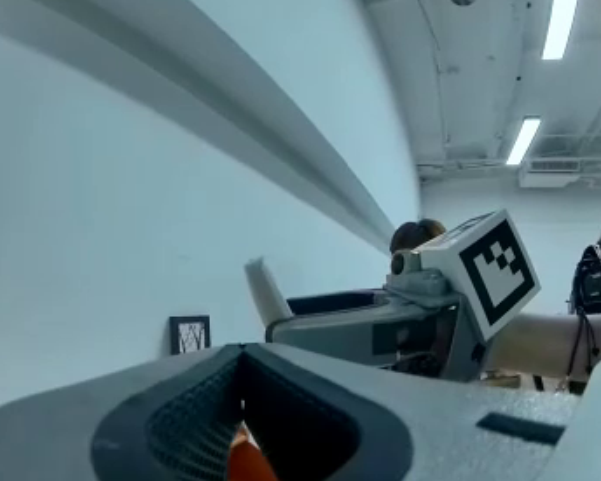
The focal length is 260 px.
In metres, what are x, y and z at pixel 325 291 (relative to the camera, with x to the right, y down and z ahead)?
(0.124, 0.242, 1.285)

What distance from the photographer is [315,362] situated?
0.096m

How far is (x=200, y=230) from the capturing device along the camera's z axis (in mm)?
590

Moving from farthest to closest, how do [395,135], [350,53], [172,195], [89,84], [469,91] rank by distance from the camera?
[469,91] → [395,135] → [350,53] → [172,195] → [89,84]

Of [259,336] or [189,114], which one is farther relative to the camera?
[259,336]

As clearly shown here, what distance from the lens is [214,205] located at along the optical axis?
62.8 cm

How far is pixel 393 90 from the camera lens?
2328 mm

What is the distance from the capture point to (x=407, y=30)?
5.867 feet

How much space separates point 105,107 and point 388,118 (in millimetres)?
1996

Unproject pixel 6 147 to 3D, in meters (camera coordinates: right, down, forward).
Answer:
(-0.423, -0.131, 0.220)

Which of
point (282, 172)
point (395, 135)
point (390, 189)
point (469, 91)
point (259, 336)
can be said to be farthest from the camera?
point (469, 91)

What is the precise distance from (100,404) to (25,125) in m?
0.460

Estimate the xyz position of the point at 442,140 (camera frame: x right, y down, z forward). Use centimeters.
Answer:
(195.0, -127.3, 333.4)

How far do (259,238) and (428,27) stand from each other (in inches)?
87.64

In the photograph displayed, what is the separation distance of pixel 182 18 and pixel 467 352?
24.44 inches

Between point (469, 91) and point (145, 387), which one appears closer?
point (145, 387)

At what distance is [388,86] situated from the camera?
2.067 meters

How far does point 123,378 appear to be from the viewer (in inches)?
2.70

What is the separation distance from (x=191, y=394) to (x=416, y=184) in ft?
13.666

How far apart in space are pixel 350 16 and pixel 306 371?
1735mm

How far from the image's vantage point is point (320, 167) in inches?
42.59

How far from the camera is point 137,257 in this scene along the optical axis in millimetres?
449

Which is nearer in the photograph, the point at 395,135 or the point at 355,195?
the point at 355,195
